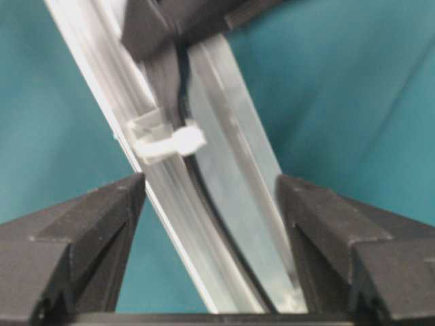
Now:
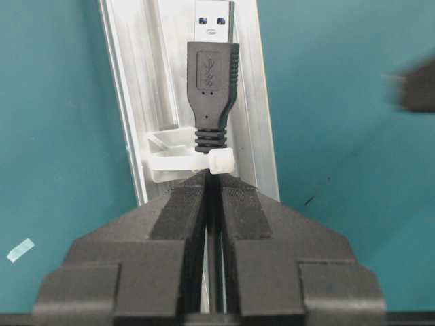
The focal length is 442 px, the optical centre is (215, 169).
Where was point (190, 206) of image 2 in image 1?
on the gripper
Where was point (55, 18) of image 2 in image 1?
out of view
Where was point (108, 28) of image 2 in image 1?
out of view
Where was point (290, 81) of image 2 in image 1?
out of view
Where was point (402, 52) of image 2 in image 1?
out of view
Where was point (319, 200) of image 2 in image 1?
out of view
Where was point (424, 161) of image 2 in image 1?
out of view
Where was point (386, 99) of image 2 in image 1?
out of view
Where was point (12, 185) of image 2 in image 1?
out of view
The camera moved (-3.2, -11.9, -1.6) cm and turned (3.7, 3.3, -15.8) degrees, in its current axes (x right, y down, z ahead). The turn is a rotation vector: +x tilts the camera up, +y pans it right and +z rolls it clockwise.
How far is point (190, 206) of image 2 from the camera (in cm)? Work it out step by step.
Same point in image 1: it moves with the camera, so can't triangulate
Estimated depth ≈ 11.1 cm
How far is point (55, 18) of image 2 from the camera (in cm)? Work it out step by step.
Same point in image 1: out of view, so can't triangulate
Estimated depth ≈ 18.1 cm
